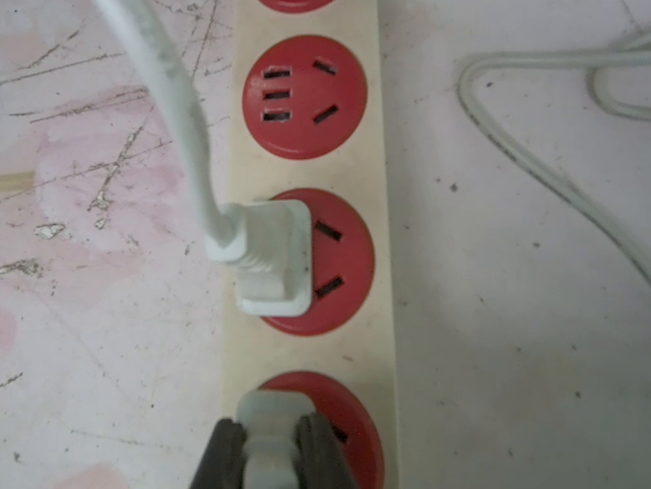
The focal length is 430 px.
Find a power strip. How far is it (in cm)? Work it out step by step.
Position in the image: (299, 100)
Opposite edges: (231, 177), (385, 172)
Size in the image = √((385 − 231)² + (177 − 172)²) = 154 px
Actual size ≈ 4.4 cm
Distance = focal length × actual size / size in the image = 430 × 4.4 / 154 = 12.3 cm
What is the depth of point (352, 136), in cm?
11.9
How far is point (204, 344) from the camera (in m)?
0.146
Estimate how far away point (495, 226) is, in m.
0.136
